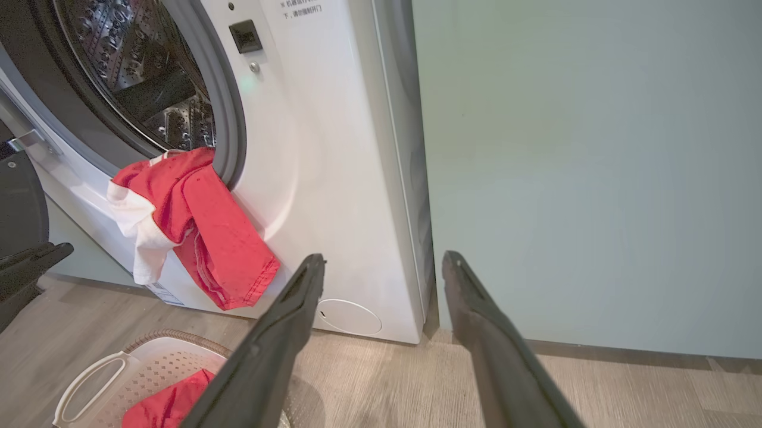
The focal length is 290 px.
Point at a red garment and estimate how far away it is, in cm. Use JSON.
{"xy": [175, 208], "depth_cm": 36.3}
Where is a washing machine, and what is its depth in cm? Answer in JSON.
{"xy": [274, 81], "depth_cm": 24.6}
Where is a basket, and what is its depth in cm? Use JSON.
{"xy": [170, 352], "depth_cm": 45.1}
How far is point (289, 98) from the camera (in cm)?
24.4
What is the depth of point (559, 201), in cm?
24.8
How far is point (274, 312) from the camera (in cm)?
7.4
